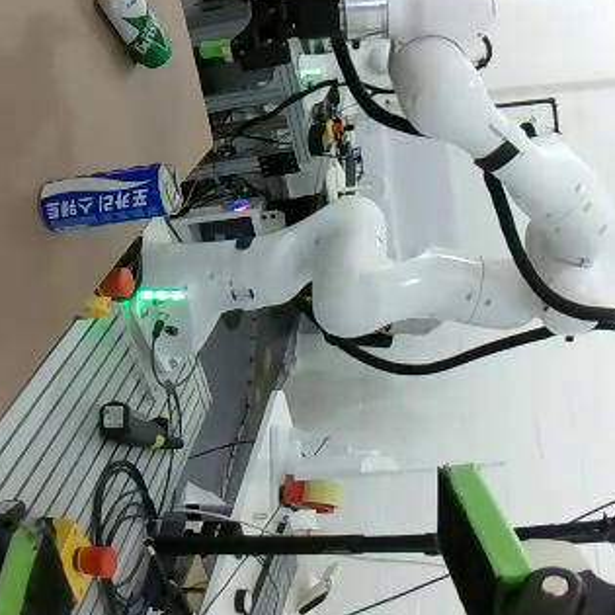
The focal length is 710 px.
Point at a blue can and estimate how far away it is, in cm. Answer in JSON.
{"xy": [133, 194], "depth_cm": 65.9}
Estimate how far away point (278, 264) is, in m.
1.26
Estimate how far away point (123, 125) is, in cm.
99.9
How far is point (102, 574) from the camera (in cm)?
82.6
